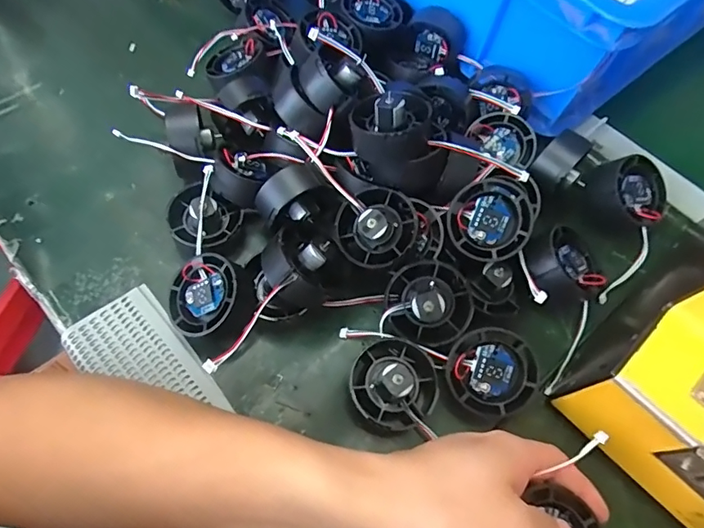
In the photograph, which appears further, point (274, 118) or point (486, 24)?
point (486, 24)

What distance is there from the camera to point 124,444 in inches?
8.93

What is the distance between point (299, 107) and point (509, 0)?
0.600ft

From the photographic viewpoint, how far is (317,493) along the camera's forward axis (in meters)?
0.21

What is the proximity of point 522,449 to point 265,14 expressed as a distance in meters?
0.39

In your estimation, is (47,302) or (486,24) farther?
(486,24)

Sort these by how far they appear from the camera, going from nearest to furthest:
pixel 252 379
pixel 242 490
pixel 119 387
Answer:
pixel 242 490 → pixel 119 387 → pixel 252 379

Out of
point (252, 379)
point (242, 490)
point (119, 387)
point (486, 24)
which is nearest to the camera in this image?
point (242, 490)

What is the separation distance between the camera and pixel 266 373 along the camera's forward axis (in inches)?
12.08

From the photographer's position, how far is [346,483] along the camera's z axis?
0.21 m

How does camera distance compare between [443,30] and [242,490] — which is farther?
[443,30]

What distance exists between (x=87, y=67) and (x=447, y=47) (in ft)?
1.04

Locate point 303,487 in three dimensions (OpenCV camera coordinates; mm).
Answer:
(-22, 99, 215)

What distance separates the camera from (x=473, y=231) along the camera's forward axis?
1.065 feet

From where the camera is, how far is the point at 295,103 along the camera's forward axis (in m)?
0.34

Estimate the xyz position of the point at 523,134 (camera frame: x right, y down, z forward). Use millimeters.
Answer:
(129, -98, 373)

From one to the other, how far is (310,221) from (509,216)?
0.434 feet

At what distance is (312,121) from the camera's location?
13.46 inches

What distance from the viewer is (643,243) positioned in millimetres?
366

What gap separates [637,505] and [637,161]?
0.23m

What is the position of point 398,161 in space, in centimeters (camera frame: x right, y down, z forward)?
(3.0, -6.8, 32.0)

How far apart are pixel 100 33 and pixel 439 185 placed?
34.1 centimetres

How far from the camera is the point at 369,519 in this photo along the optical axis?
21.0 centimetres
